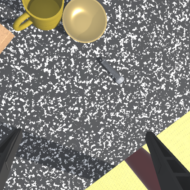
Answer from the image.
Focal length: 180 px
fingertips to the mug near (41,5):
Left 0.095m, then up 0.036m, then forward 0.335m
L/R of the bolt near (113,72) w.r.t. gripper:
Right
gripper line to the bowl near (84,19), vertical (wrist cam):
Up 0.007m
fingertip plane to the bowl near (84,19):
0.341m
